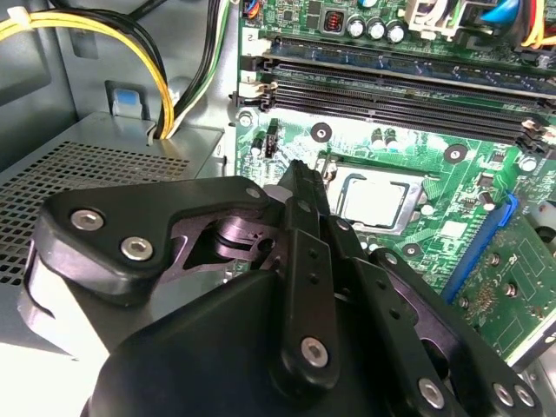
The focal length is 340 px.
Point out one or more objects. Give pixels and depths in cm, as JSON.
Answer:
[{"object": "socketed cpu", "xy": [372, 200], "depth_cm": 21.1}]

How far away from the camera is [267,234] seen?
116mm

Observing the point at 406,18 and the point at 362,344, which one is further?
the point at 406,18

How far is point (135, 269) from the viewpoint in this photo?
2.61 inches

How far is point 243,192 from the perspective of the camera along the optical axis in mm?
112

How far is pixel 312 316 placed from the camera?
0.071 meters

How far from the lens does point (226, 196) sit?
0.341ft

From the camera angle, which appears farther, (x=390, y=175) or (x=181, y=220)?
(x=390, y=175)

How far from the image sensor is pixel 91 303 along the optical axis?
0.218 feet

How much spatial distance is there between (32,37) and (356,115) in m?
0.177

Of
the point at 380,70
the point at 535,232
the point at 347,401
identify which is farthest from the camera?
the point at 535,232

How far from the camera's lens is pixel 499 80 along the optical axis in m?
0.145

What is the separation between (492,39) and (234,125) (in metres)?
0.137

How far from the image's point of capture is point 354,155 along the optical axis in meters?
0.202

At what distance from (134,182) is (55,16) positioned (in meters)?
0.072

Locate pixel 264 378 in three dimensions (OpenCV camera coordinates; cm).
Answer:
(-0.2, 3.1, 6.2)

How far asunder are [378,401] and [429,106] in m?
0.151

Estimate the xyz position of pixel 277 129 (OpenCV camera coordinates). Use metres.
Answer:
(0.000, -0.045, 0.198)
